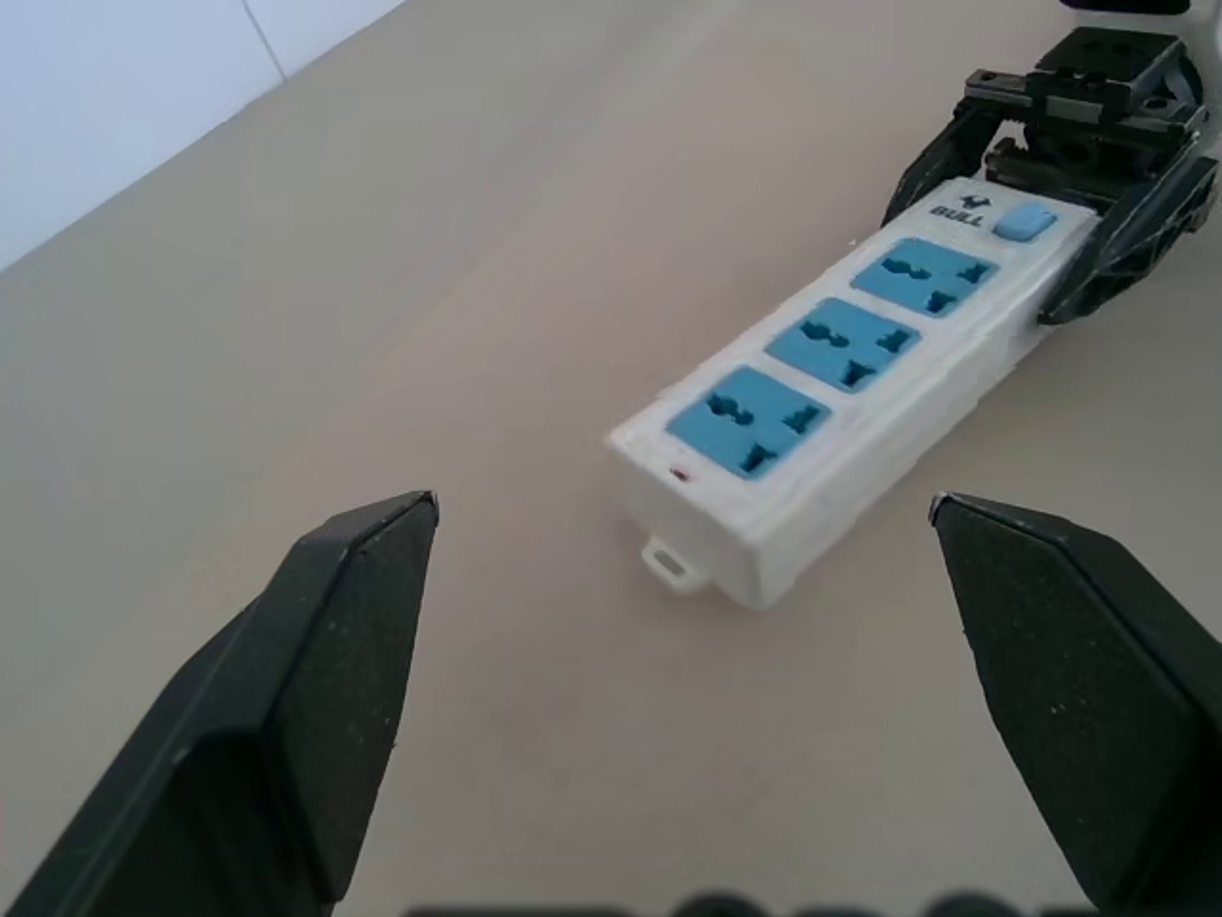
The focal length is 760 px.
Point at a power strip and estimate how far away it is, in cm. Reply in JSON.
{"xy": [757, 459], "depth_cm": 21.6}
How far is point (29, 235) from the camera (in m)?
0.556
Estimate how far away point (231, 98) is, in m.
0.643
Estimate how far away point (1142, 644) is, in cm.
6.4
